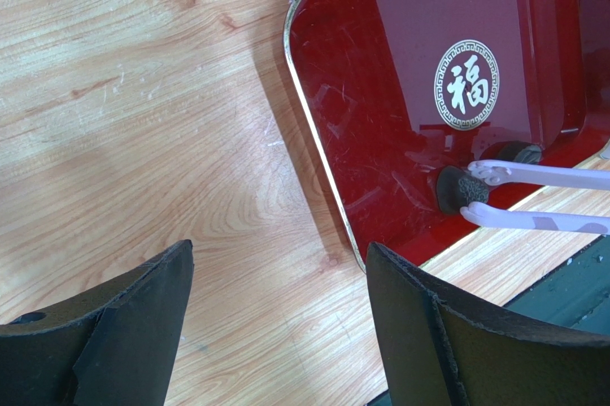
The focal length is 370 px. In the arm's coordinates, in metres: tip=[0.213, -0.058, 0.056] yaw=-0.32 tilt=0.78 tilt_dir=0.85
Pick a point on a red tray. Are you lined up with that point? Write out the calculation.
Red tray: at (379, 52)
Where the gripper would land if it went straight down: (245, 225)
Gap right in the image ≈ 0.077 m
Gap up in the image ≈ 0.095 m
Image right, in the arm's axes = (cos(yaw), sin(yaw)) = (cos(-0.32), sin(-0.32)) = (0.949, -0.315)
Image up, in the arm's axes = (-sin(yaw), cos(yaw)) = (0.315, 0.949)
Move = gap right * image right + gap up * image up = 0.077 * (0.949, -0.315) + 0.095 * (0.315, 0.949) = (0.103, 0.066) m
Goal = tip + move = (0.213, -0.058) + (0.103, 0.066) = (0.316, 0.008) m
Length of the move = sqrt(0.103^2 + 0.066^2) = 0.122 m
Lined up (within 0.02 m)? 0.122 >= 0.02, so no
